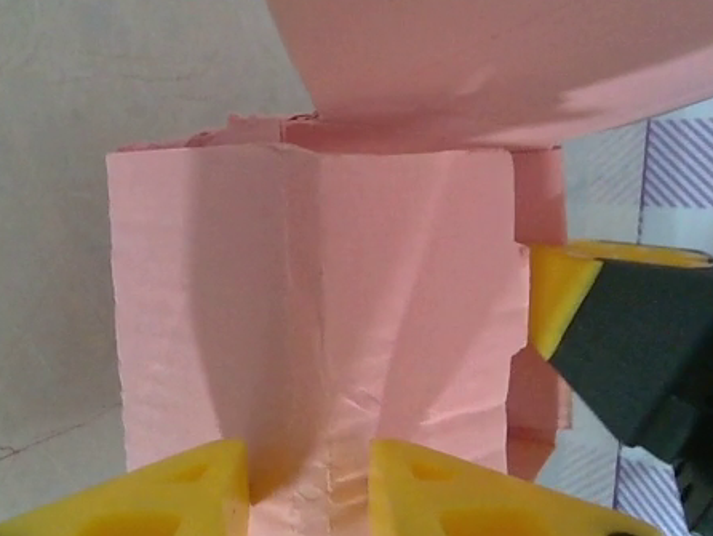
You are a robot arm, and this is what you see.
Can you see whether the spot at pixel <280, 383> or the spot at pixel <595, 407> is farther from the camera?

The spot at pixel <595, 407> is further.

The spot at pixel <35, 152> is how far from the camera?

Its depth is about 14.3 cm.

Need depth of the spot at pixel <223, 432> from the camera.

About 10.8 cm.

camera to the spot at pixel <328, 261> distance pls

Close to 9.9 cm.

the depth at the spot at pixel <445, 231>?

Looks like 12.9 cm.

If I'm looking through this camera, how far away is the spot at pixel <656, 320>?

Roughly 18.8 cm.

